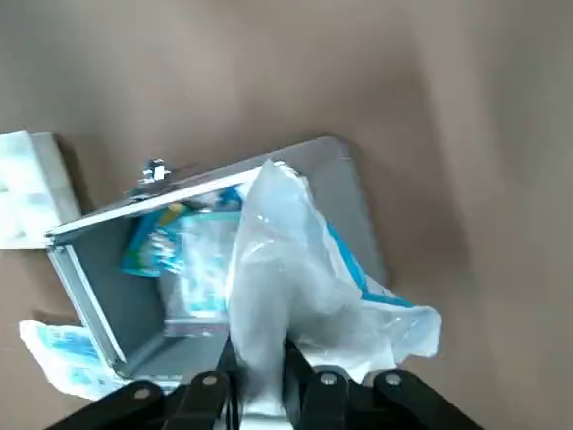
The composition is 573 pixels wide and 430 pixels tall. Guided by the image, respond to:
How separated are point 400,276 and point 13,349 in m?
0.69

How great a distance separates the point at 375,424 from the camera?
0.10 meters

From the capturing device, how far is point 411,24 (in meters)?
0.27

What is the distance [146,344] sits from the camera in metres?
0.39

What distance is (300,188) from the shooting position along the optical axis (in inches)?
5.52

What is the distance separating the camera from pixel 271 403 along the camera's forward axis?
12.4 cm

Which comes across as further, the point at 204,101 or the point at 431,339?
the point at 204,101

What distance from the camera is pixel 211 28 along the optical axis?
332mm

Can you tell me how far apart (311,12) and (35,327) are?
0.61m

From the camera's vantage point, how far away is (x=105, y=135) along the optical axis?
42.0 centimetres

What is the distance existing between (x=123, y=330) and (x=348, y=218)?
0.808ft

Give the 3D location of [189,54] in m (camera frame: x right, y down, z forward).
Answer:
(-0.089, -0.148, 0.348)

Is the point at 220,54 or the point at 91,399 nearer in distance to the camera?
the point at 220,54

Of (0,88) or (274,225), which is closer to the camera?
(274,225)

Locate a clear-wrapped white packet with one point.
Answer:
[283,260]

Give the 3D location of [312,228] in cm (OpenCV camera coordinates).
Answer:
(0.9, 0.5, 13.7)

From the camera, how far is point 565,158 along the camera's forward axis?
0.874ft

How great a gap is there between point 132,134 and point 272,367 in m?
0.35
